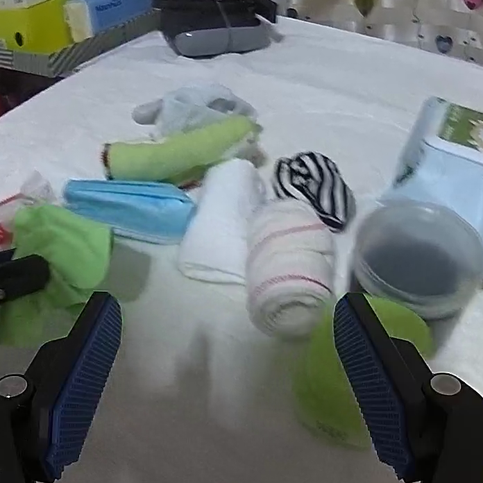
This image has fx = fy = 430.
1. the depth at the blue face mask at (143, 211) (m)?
Around 0.269 m
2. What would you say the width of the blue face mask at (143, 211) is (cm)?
Around 3.7 cm
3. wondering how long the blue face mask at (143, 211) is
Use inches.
Around 3.3 in
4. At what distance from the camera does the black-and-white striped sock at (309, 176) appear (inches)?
Around 11.7 in
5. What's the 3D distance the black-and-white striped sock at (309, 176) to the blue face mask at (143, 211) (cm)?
Around 11.7 cm
